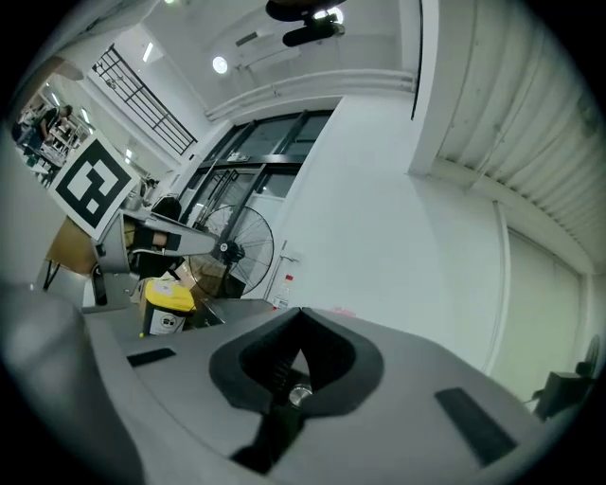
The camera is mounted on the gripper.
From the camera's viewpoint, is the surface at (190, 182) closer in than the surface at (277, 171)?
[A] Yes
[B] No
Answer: [B]
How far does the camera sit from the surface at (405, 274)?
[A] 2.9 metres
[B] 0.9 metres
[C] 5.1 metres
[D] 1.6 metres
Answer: [B]
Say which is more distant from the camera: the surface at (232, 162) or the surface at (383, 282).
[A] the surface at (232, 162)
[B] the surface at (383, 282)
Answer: [A]
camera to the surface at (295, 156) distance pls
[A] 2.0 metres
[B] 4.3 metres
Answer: [A]
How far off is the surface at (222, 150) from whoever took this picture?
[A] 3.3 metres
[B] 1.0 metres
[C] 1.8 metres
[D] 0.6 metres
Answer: [A]
